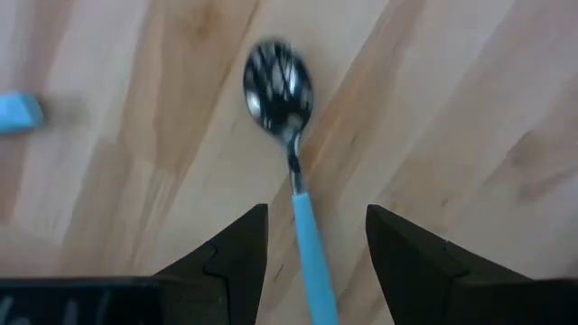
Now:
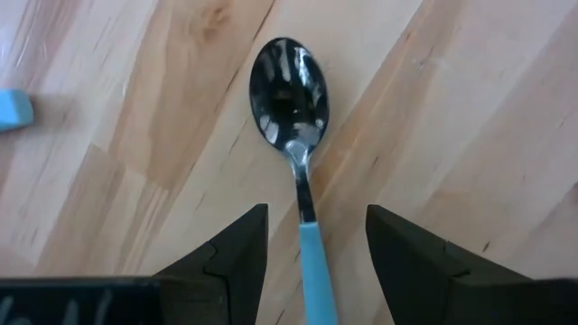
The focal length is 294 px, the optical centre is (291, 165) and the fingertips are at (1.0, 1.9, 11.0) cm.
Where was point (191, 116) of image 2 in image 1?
[191, 107]
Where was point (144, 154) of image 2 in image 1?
[151, 143]
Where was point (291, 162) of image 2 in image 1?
[283, 146]
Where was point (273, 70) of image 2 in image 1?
[264, 69]
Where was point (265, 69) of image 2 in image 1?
[257, 67]
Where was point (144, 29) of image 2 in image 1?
[139, 31]
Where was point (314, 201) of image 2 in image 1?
[304, 175]
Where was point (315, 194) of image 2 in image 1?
[304, 170]
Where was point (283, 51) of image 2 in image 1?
[272, 50]
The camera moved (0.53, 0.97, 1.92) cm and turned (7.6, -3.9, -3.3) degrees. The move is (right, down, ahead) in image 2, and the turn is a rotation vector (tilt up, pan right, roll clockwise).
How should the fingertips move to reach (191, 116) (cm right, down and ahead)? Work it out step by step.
Same point in image 1: (191, 107)
Lens distortion: small
Corrected for the turn = (191, 107) rotated by (-7.6, 3.9, 3.3) degrees = (217, 143)
Parallax in y = 143 - 116 = 27 px
Pixels from centre = 143 - 165 = -22 px
Depth = (focal length · move down - pixels from centre · move ahead) / parallax = (294 · 0.97 - (-22) · 1.92) / 27 = (285.18 - (-42.24)) / 27 = 327.42 / 27 = 12.1 cm
Right of the camera = (x - centre x) · depth / focal length = (191 - 291) · 12.1 / 294 = -4.1 cm
Down from the camera = (y - centre y) · depth / focal length = (116 - 165) · 12.1 / 294 = -2.0 cm
From the fingertips = (right, down, depth) - fingertips = (-4.1, -2.0, 12.1) - (1.0, 1.9, 11.0) = (-5.1, -3.9, 1.1) cm
Between the fingers? no
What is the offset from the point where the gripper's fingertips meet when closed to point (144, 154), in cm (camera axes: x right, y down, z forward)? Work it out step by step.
Same point in image 1: (151, 143)
Lens distortion: small
Corrected for the turn = (151, 143) rotated by (-7.6, 3.9, 3.3) degrees = (176, 175)
Parallax in x = 176 - 144 = 32 px
Pixels from centre = 176 - 291 = -115 px
Depth = (focal length · move right - pixels from centre · move ahead) / parallax = (294 · 0.53 - (-115) · 1.92) / 32 = (155.82 - (-220.8)) / 32 = 376.62 / 32 = 11.8 cm
Right of the camera = (x - centre x) · depth / focal length = (144 - 291) · 11.8 / 294 = -5.9 cm
Down from the camera = (y - centre y) · depth / focal length = (154 - 165) · 11.8 / 294 = -0.4 cm
From the fingertips = (right, down, depth) - fingertips = (-5.9, -0.4, 11.8) - (1.0, 1.9, 11.0) = (-6.9, -2.3, 0.8) cm
Between the fingers? no
